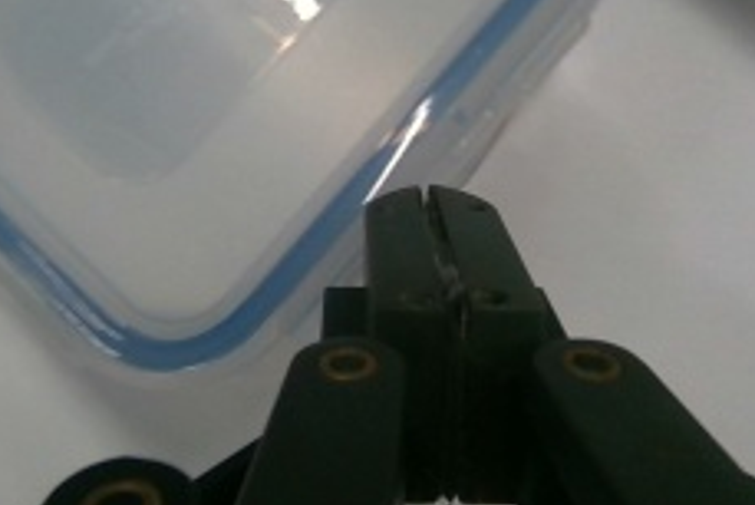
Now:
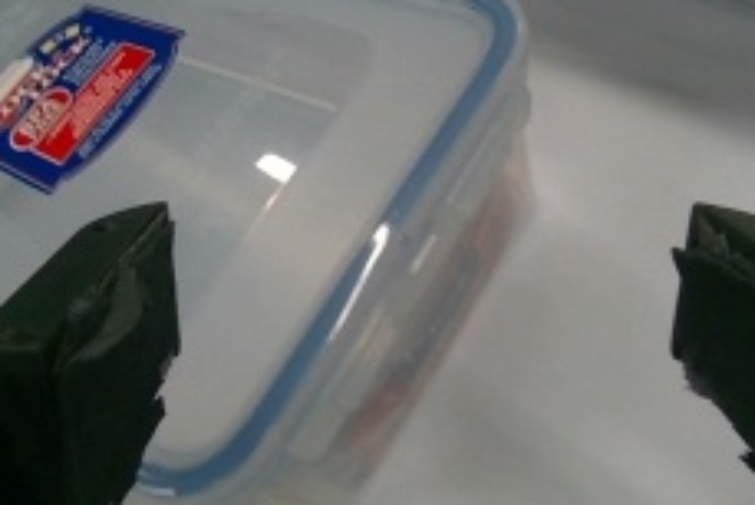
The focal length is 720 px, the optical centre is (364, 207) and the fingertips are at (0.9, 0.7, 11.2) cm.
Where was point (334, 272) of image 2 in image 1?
[365, 138]
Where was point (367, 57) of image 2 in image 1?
out of view
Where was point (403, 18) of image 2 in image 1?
out of view
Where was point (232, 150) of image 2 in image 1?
out of view
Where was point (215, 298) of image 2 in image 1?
[217, 145]
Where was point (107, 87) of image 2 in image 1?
out of view
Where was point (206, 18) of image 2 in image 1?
out of view
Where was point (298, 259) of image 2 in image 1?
[322, 112]
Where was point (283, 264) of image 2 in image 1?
[303, 117]
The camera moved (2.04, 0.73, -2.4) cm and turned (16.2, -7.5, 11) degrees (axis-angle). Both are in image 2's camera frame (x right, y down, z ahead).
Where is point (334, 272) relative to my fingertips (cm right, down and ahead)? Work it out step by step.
Same point in image 1: (365, 138)
Lens distortion: small
Without the rotation = (365, 138) rotated by (-16.2, 7.5, -11) degrees = (467, 335)
Parallax in x = 467 - 334 = 133 px
Pixels from centre = 467 - 364 = 103 px
Depth = (focal length * move right - pixels from centre * move ahead) / parallax = (720 * 2.04 - 103 * (-2.4)) / 133 = (1468.8 - (-247.2)) / 133 = 1716 / 133 = 12.9 cm
Right of the camera = (x - centre x) * depth / focal length = (334 - 364) * 12.9 / 720 = -0.5 cm
Down from the camera = (y - centre y) * depth / focal length = (272 - 207) * 12.9 / 720 = 1.2 cm
From the fingertips = (right, down, depth) - fingertips = (-0.5, 1.2, 12.9) - (0.9, 0.7, 11.2) = (-1.4, 0.5, 1.7) cm
Between the fingers? maybe
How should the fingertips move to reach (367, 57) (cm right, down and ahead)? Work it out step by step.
Same point in image 1: out of view, so can't triangulate
Depth ~ 15.4 cm
Right of the camera = (x - centre x) * depth / focal length = (367 - 364) * 15.4 / 720 = 0.1 cm
Down from the camera = (y - centre y) * depth / focal length = (57 - 207) * 15.4 / 720 = -3.2 cm
From the fingertips = (right, down, depth) - fingertips = (0.1, -3.2, 15.4) - (0.9, 0.7, 11.2) = (-0.8, -3.9, 4.2) cm
Between the fingers? no
